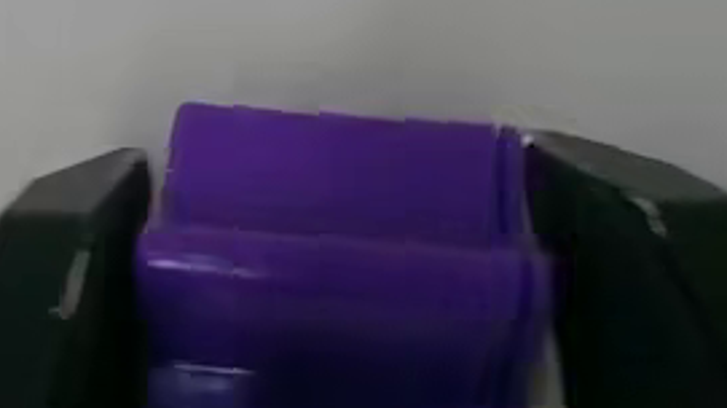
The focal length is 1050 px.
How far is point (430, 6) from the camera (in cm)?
11.8
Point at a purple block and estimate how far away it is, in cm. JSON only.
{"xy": [336, 315], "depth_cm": 7.6}
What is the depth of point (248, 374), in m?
0.079
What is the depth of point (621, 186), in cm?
8.0
